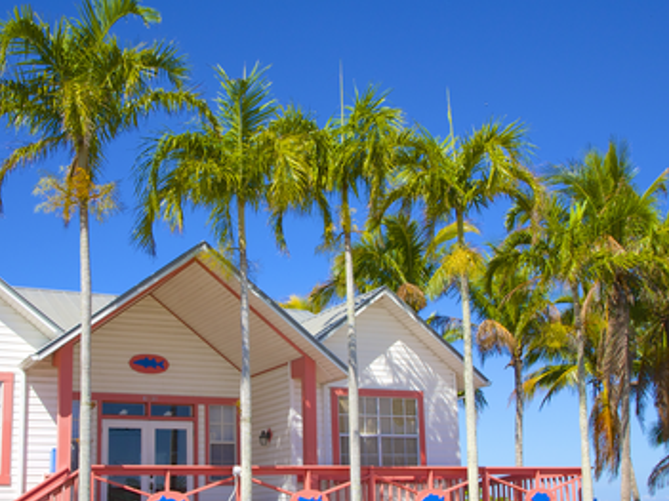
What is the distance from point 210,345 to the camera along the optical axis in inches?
720

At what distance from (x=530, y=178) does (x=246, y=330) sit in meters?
5.42

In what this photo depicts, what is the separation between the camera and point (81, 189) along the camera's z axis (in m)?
13.3

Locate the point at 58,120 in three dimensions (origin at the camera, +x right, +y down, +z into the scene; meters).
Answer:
(-3.91, -1.83, 13.72)

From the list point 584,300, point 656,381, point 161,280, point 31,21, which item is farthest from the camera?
point 656,381

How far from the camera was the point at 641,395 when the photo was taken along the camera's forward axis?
95.4 feet

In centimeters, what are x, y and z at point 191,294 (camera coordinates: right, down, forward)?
(-256, 79, 1732)

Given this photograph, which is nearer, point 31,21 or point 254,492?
point 31,21

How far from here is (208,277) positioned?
1672 centimetres

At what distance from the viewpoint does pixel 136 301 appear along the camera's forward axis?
1640cm

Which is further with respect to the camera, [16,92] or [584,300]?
[584,300]

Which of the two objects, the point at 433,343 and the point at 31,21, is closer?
the point at 31,21

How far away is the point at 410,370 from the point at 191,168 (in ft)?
26.2

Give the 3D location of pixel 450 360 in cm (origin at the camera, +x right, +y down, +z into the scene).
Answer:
(244, 232, 2039)

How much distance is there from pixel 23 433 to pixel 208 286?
155 inches

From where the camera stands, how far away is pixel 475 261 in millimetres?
15237

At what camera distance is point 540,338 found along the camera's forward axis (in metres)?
27.1

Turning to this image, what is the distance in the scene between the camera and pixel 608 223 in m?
18.2

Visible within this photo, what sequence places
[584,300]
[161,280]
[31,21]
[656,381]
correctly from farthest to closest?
[656,381] → [584,300] → [161,280] → [31,21]

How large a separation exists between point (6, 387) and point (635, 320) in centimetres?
1765

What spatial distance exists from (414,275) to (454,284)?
9.13 metres

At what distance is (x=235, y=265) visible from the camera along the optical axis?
15.0 m

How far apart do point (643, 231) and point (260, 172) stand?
9419mm
